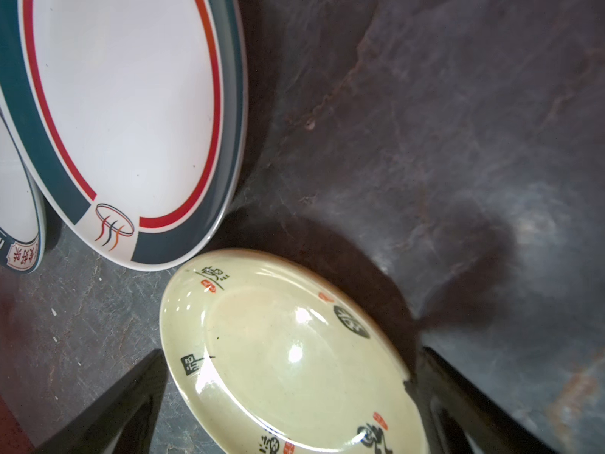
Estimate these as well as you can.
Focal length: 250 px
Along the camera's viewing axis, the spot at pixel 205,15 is 9.0 cm out.
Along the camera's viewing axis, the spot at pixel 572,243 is 8.5 cm out.
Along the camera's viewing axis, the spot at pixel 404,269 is 10.6 cm out.
